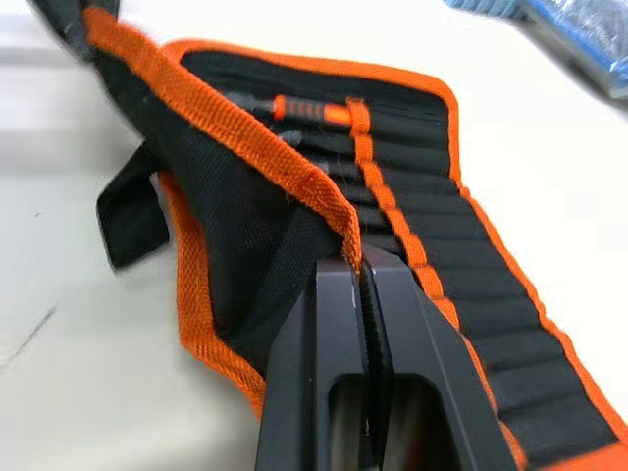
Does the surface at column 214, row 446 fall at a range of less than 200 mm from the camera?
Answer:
Yes.
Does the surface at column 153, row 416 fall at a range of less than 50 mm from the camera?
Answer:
No.
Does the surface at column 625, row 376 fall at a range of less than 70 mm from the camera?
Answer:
No.
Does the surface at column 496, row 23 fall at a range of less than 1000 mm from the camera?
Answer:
Yes.
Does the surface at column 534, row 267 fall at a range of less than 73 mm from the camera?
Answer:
No.
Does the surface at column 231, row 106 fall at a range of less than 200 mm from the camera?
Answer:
Yes.
